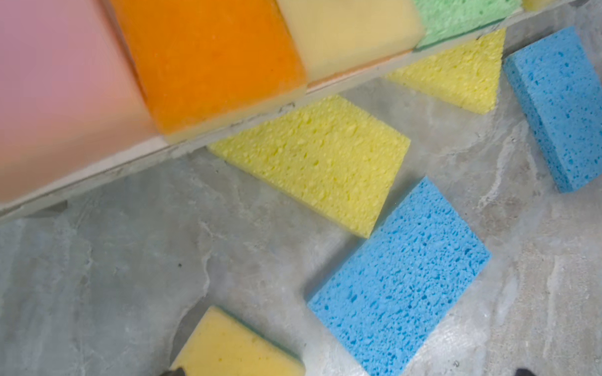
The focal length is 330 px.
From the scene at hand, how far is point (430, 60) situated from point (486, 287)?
0.557 feet

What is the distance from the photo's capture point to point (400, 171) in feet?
0.810

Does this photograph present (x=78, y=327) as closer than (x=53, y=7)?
No

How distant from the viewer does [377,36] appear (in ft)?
0.541

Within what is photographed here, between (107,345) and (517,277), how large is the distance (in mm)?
289

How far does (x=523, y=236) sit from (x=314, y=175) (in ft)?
0.591

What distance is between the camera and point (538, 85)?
254mm

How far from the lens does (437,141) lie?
253 mm

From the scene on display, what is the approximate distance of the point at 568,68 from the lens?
0.850 feet

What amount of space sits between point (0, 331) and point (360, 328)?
20.8 cm

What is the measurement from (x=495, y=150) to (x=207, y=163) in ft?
0.735

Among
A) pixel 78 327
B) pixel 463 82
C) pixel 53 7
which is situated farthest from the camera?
pixel 463 82

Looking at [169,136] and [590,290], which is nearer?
[169,136]

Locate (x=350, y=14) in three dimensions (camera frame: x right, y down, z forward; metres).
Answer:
(0.025, -0.081, 0.165)

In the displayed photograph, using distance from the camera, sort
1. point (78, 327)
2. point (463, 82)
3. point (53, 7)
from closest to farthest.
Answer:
point (53, 7) < point (78, 327) < point (463, 82)

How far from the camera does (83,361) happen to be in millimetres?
214

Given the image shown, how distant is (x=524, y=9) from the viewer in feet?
0.647

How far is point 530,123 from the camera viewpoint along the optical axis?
26.2cm

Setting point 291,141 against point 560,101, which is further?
point 560,101

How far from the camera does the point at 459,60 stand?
246 millimetres

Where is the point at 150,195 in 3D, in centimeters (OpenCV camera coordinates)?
(-9.3, 0.5, 23.0)

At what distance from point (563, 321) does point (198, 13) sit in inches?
12.78

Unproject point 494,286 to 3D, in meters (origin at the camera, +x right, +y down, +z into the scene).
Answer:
(0.153, 0.073, 0.242)
